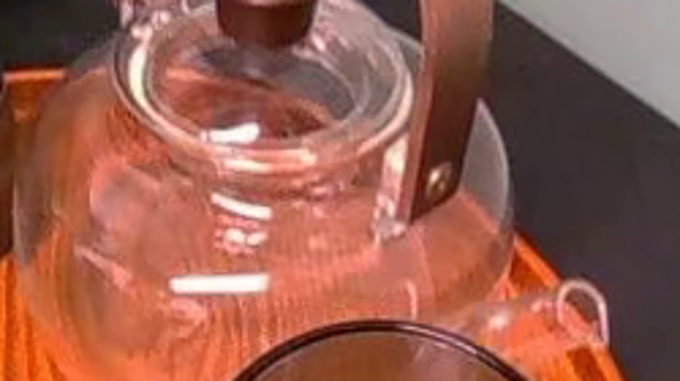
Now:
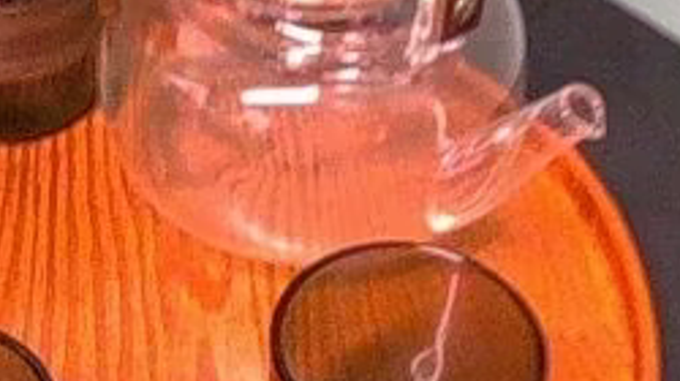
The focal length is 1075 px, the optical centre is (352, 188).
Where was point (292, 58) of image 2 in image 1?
[233, 237]
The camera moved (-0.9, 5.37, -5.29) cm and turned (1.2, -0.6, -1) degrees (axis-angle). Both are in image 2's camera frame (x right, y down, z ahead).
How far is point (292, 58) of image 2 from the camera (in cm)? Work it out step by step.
Match in image 1: (233, 237)
Lens distortion: small
Corrected for the turn = (233, 237) rotated by (-1.2, 0.6, 1) degrees = (243, 258)
Shift in y = 258 - 58 = 200 px
Pixels from centre = 258 - 188 = 70 px
Depth = (focal length * move down - pixels from centre * move ahead) / shift = (1075 * 5.37 - 70 * (-5.29)) / 200 = (5772.75 - (-370.3)) / 200 = 6143.05 / 200 = 30.7 cm
